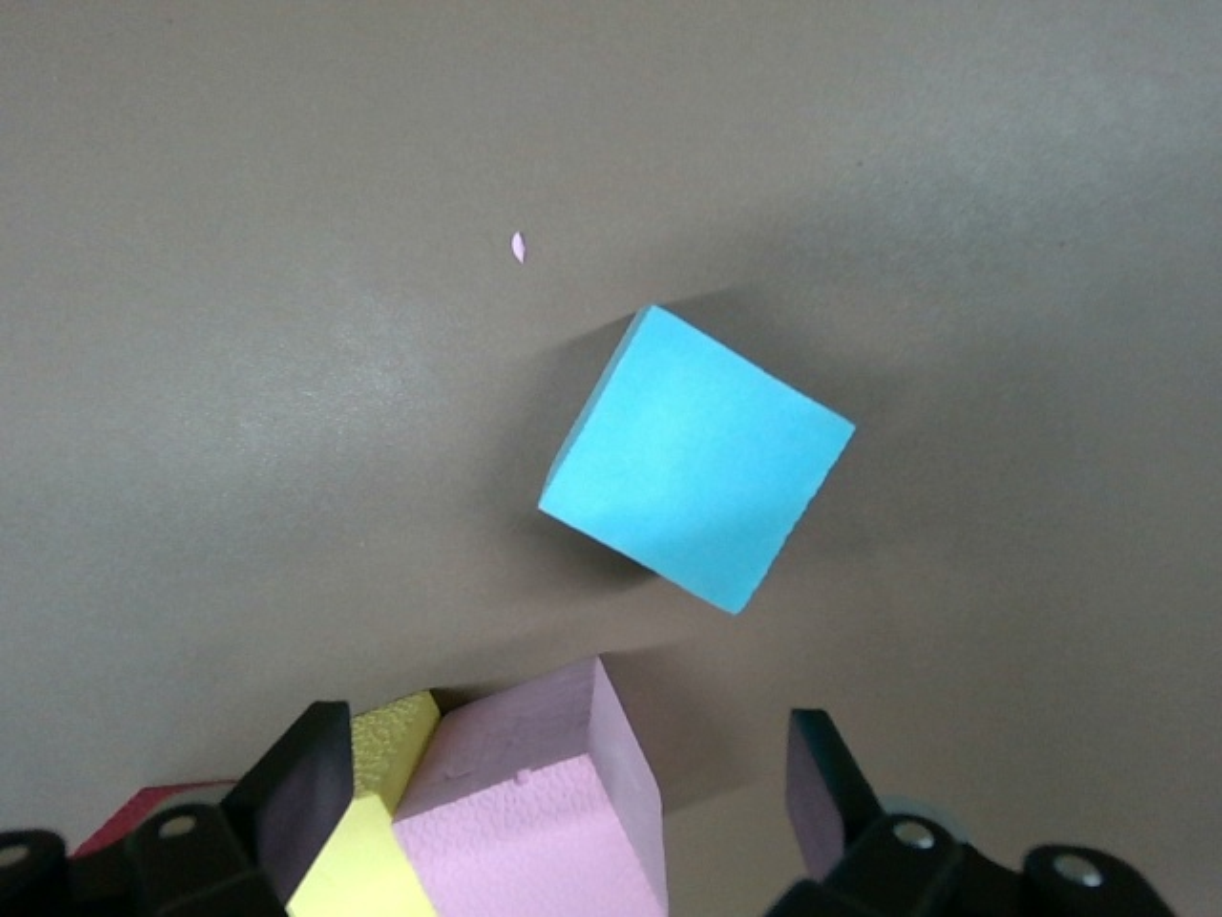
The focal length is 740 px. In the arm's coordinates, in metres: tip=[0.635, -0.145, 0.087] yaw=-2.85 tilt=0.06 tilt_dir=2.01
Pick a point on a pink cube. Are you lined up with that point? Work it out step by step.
Pink cube: pixel (545, 803)
Where the gripper would land: (585, 605)
Offset right in the image ≈ -0.009 m
Offset up in the image ≈ -0.035 m
Image right, in the arm's axes = (cos(yaw), sin(yaw)) = (cos(-2.85), sin(-2.85)) = (-0.958, -0.287)
Image up, in the arm's axes = (-sin(yaw), cos(yaw)) = (0.287, -0.958)
Move = offset right × image right + offset up × image up = -0.009 × (-0.958, -0.287) + (-0.035) × (0.287, -0.958) = (-0.001, 0.036) m
Goal = tip + move = (0.635, -0.145) + (-0.001, 0.036) = (0.634, -0.109) m
Length of the move = √((-0.001)² + 0.036²) = 0.036 m
Lined up (within 0.02 m)? 0.036 ≥ 0.02, so no
